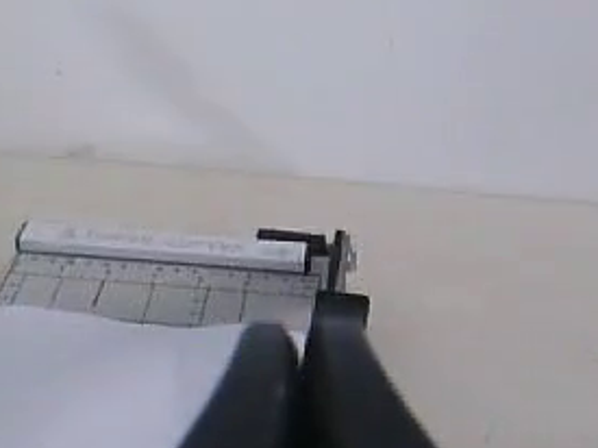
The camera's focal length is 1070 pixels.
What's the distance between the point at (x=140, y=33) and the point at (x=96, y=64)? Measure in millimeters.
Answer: 40 mm
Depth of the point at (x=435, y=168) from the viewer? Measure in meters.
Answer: 0.729 m
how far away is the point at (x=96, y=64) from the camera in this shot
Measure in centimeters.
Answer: 71.3 cm
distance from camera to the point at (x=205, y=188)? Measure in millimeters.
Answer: 736 mm
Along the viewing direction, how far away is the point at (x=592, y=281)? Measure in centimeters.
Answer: 66.3 cm
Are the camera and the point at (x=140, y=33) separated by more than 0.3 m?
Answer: yes
